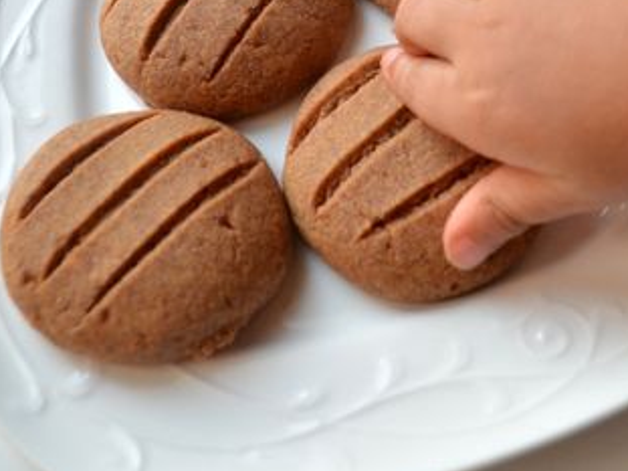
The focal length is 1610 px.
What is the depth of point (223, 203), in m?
0.354
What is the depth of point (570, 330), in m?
0.343
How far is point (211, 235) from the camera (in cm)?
35.0
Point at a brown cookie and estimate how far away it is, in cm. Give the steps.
Position in the image: (144, 237)
Opposite edges: (1, 251), (289, 223)
Size in the image = sqrt((289 - 1)^2 + (251 - 223)^2) = 289 px
Physical size: about 6.3 cm
Distance from the camera = focal length * physical size / size in the image = 1610 * 6.3 / 289 = 35.1 cm
